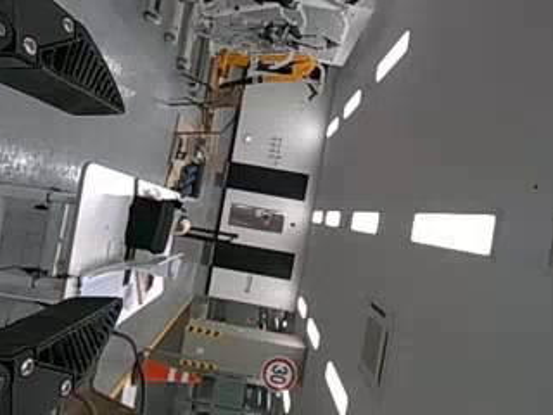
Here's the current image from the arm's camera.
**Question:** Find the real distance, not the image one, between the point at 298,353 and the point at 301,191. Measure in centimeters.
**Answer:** Somewhere around 446.9 cm.

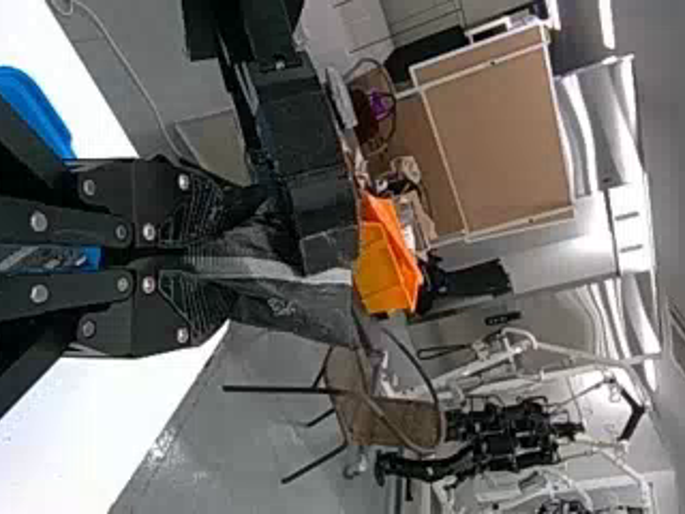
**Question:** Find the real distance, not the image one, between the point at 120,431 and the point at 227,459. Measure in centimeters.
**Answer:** Somewhere around 145.6 cm.

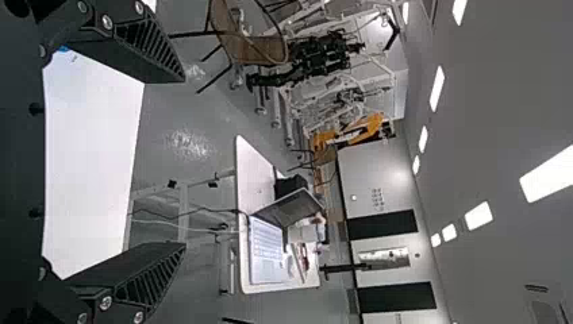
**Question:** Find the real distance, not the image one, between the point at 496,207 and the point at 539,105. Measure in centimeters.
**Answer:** Somewhere around 185.7 cm.

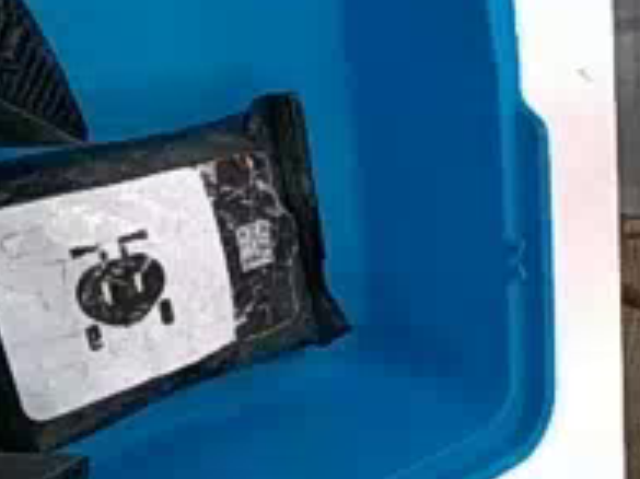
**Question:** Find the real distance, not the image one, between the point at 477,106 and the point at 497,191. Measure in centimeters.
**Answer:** Somewhere around 3.0 cm.

